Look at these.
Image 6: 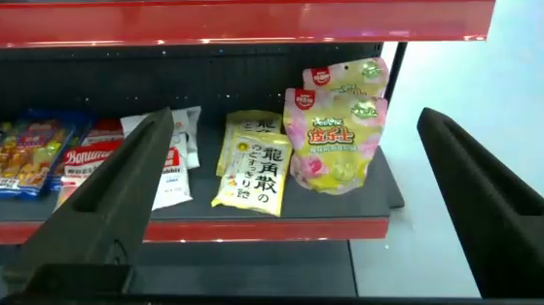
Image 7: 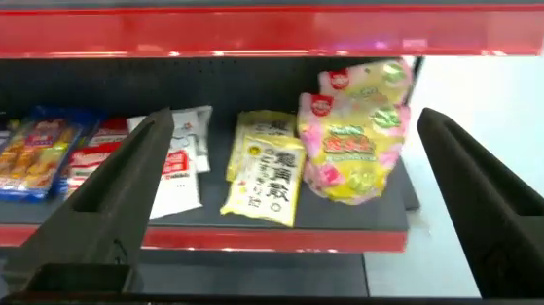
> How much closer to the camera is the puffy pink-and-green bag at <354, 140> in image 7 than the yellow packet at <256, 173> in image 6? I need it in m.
0.120 m
